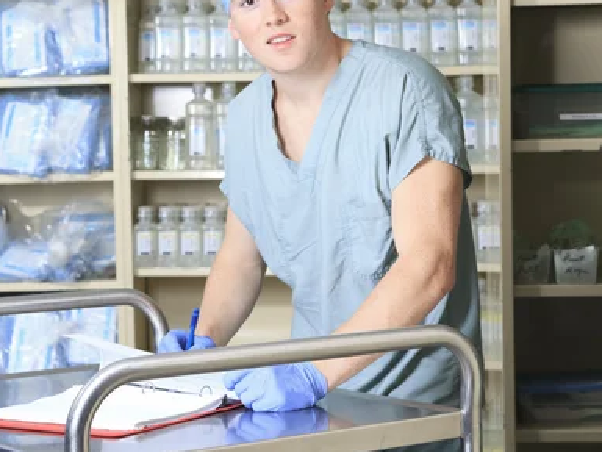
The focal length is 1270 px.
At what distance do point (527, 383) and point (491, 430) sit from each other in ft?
0.58

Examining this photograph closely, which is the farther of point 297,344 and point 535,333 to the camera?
point 535,333

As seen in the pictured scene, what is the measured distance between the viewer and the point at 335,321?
208cm

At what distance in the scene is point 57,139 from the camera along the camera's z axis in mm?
3803

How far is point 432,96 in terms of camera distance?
1.96m

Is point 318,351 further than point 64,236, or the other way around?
point 64,236

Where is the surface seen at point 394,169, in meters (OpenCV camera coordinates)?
(0.14, -0.09, 1.93)

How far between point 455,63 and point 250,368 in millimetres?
2508

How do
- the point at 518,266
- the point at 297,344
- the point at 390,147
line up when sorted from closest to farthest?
the point at 297,344 → the point at 390,147 → the point at 518,266

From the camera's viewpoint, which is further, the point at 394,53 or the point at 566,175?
the point at 566,175

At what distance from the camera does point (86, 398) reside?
3.90ft

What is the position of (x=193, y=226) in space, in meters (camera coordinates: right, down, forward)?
(-0.33, 0.00, 3.85)

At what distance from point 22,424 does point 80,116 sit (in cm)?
252

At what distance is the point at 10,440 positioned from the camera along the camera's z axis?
52.2 inches

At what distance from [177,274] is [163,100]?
62 centimetres

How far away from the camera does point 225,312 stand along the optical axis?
214 cm

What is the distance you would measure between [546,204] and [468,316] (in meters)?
1.98

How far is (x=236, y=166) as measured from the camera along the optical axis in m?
2.17

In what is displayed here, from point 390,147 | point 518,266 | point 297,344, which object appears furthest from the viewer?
point 518,266

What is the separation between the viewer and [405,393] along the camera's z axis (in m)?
2.06

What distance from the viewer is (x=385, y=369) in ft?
6.69

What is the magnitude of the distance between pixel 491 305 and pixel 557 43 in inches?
33.5

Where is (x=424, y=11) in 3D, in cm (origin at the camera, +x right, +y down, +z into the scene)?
(37, -64, 380)
